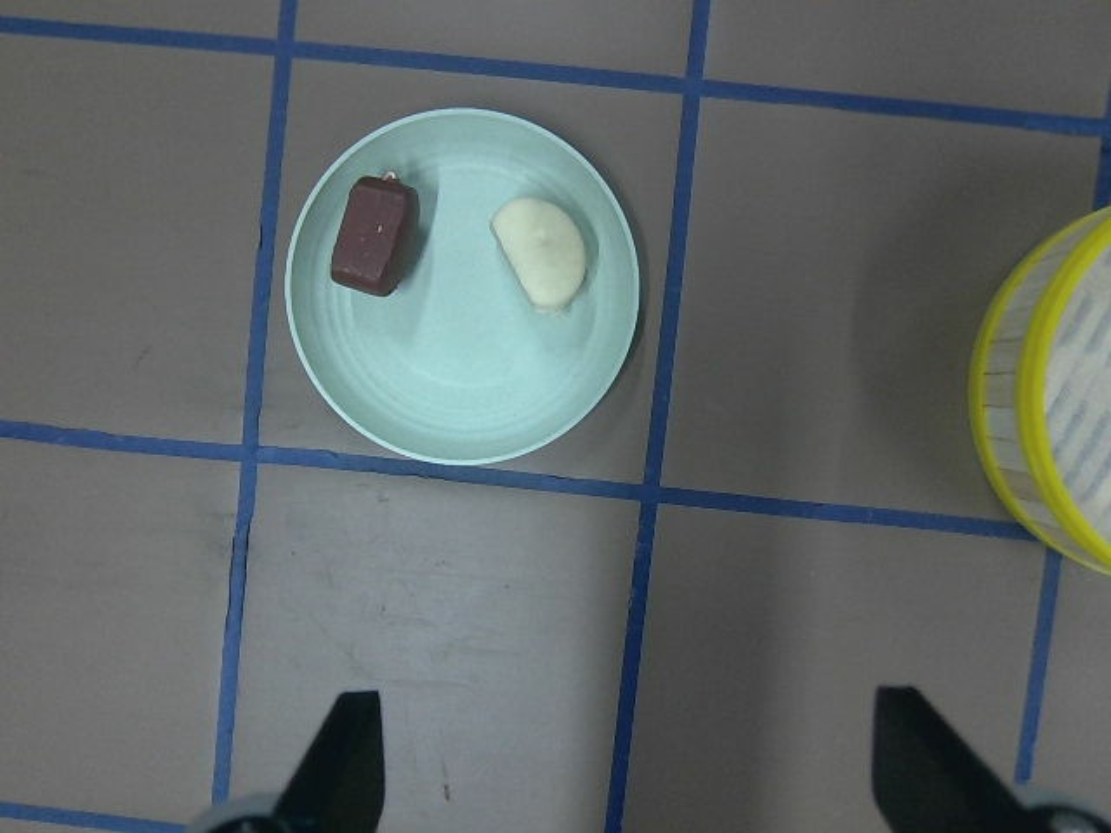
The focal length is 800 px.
Across, is the cream bun at (544,254) bigger than 3 cm? -> Yes
Estimate the distance from the camera to the cream bun at (544,254). [centimeters] Tell me briefly. -> Somewhere near 43.5 cm.
What's the physical length of the cream bun at (544,254), in centimeters? Tell me briefly. -> Best guess, 6.2 cm.
